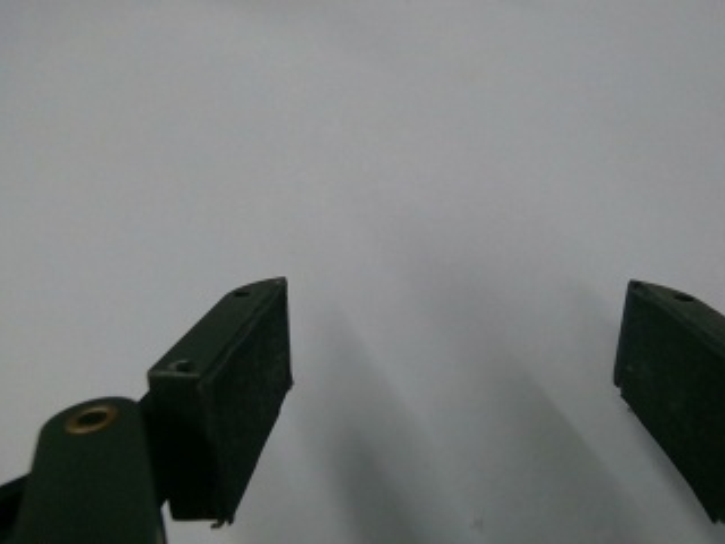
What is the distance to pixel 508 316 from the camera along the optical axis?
0.13m

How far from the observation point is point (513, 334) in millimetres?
127

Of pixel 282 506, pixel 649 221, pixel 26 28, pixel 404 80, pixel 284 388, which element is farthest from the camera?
pixel 26 28

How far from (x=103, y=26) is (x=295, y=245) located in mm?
174

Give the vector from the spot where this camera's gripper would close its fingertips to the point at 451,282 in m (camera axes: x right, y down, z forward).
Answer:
(0.007, -0.004, 0.027)

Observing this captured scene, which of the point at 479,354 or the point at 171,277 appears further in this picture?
the point at 171,277

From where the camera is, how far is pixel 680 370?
73 millimetres

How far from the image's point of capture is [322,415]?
12.4 centimetres

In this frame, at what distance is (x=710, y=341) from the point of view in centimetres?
6.8

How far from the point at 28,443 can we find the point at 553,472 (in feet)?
0.43

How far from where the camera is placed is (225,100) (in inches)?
7.83

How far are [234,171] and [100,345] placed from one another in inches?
2.77

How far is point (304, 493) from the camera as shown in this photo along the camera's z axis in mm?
115

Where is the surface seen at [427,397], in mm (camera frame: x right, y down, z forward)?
(16, 31, 122)

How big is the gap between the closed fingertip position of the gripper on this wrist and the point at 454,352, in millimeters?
23

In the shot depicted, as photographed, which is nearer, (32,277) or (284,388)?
(284,388)

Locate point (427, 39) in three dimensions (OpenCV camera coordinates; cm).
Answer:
(2.7, -9.6, 20.1)

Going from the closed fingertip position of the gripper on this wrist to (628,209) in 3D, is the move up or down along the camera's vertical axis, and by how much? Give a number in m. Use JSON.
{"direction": "up", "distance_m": 0.025}

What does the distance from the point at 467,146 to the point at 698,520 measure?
12.2 cm

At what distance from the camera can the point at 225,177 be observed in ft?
0.58

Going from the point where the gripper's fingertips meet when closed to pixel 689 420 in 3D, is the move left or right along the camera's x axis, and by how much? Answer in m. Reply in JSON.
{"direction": "right", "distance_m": 0.032}

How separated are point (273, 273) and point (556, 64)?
132mm

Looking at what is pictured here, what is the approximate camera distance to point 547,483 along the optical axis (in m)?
0.11

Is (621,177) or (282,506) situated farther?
(621,177)

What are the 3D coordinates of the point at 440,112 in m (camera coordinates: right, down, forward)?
(0.029, -0.058, 0.177)

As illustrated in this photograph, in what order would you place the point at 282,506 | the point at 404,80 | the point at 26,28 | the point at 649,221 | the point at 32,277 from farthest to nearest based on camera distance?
the point at 26,28 → the point at 404,80 → the point at 32,277 → the point at 649,221 → the point at 282,506

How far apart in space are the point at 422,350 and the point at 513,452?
34mm
